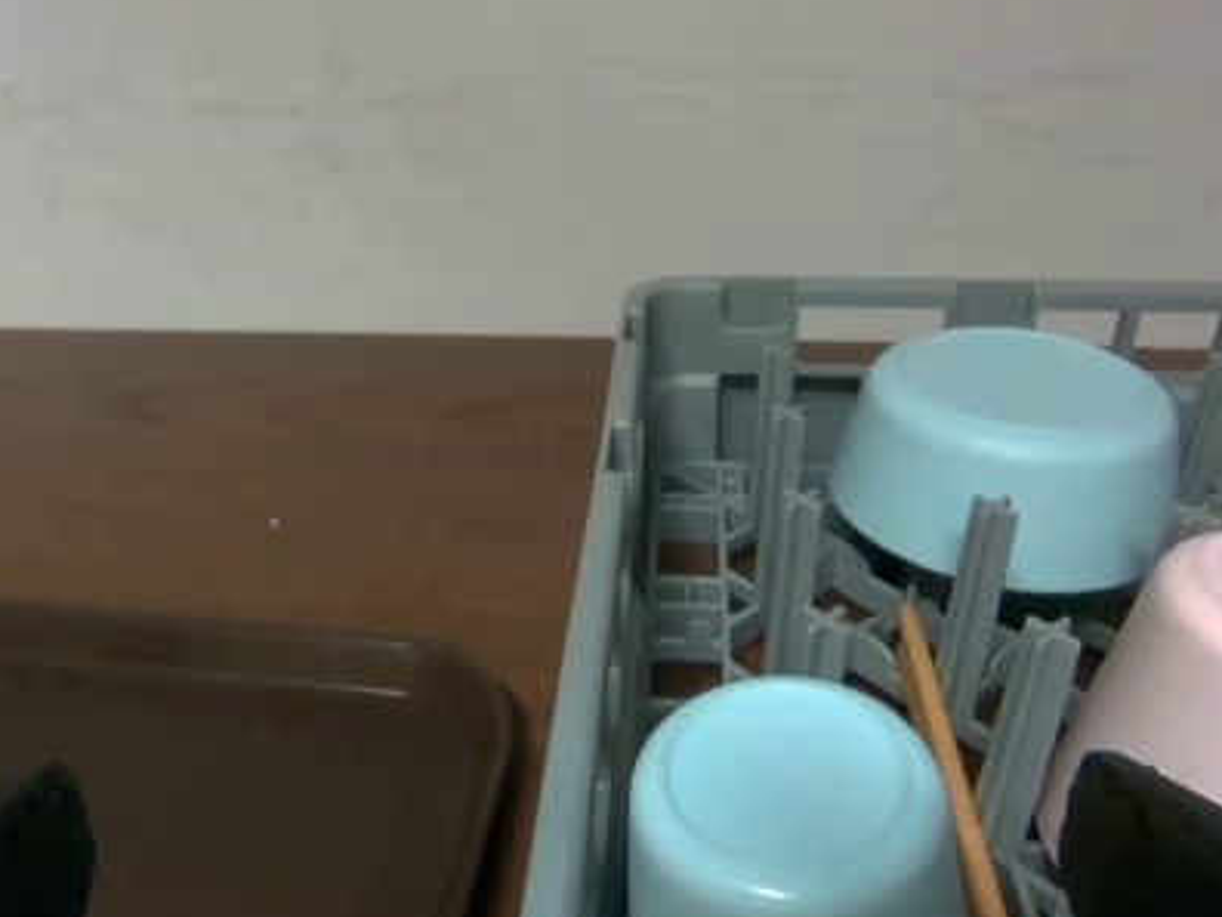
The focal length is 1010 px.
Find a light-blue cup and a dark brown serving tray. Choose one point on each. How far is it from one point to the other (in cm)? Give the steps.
Light-blue cup: at (797, 903), depth ≈ 15.7 cm
Dark brown serving tray: at (285, 754), depth ≈ 32.4 cm
Offset across the image ≈ 12.7 cm
Depth offset = 32.4 − 15.7 = 16.7 cm
Total distance = √(offset across the image² + depth offset²) = √(12.7² + 16.7²) = 21.0 cm
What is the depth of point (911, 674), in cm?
31.3
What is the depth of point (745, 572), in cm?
39.8
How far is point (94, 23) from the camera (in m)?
0.56
